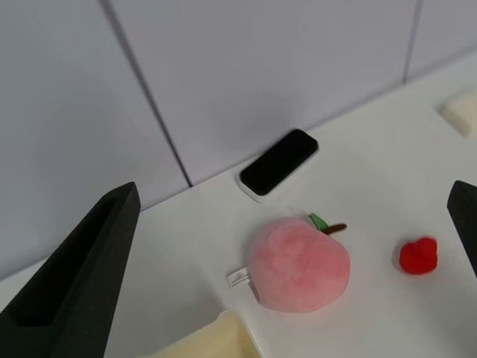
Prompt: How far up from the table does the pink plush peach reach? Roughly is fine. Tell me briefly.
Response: The pink plush peach stands 0.08 m high.

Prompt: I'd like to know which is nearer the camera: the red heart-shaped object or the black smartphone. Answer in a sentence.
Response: Of the red heart-shaped object and the black smartphone, the shallower in depth is the red heart-shaped object.

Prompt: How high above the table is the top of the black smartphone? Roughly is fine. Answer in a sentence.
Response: The top of the black smartphone is 0.02 m above the table.

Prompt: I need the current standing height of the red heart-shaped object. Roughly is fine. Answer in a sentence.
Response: As it sits, the red heart-shaped object is 0.03 m tall.

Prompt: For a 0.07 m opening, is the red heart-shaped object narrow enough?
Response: yes

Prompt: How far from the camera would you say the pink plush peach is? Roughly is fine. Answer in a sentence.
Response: The range from the camera to the pink plush peach is 0.47 m.

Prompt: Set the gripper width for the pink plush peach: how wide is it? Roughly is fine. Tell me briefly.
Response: The pink plush peach is approximately 0.12 m in width.

